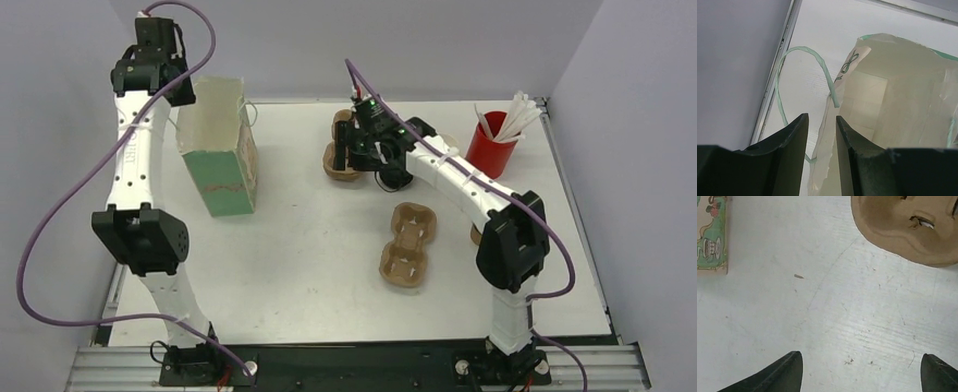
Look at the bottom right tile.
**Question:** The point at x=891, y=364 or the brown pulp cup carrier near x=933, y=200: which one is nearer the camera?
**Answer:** brown pulp cup carrier near x=933, y=200

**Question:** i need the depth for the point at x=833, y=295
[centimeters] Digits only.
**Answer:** 32.4

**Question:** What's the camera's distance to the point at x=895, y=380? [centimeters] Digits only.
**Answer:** 30.1

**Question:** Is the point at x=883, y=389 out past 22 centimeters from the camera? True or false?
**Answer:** True

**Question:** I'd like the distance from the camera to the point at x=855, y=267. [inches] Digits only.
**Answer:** 12.1

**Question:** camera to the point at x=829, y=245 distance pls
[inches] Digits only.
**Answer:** 12.5

